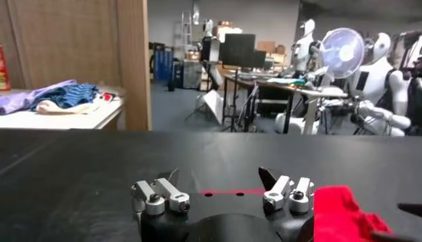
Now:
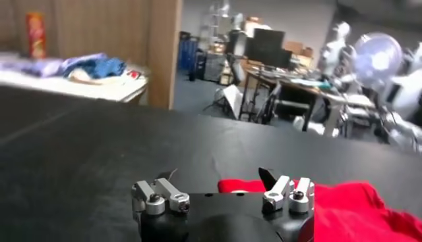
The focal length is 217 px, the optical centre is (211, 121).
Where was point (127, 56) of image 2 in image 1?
[99, 78]
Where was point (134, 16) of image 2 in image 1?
[101, 37]
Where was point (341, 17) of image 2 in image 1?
[307, 14]
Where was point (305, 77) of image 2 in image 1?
[281, 74]
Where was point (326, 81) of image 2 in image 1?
[300, 77]
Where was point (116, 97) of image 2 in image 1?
[90, 125]
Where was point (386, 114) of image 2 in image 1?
[358, 101]
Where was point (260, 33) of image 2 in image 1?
[232, 37]
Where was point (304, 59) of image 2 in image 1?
[278, 57]
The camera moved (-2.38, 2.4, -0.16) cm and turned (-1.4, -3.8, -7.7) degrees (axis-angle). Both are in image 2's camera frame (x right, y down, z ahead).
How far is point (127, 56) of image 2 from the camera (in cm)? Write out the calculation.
Match in image 1: (99, 78)
Lens distortion: small
Corrected for the turn = (99, 78) rotated by (1.4, 3.8, 7.7) degrees = (123, 61)
Shift in y = 61 − 56 = 5 px, too small to triangulate
Depth by eye ≈ 135.6 cm
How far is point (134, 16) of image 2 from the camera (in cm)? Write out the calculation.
Match in image 1: (101, 37)
Lens distortion: small
Corrected for the turn = (101, 37) rotated by (1.4, 3.8, 7.7) degrees = (130, 21)
Shift in y = 21 − 16 = 5 px, too small to triangulate
Depth by eye ≈ 128.9 cm
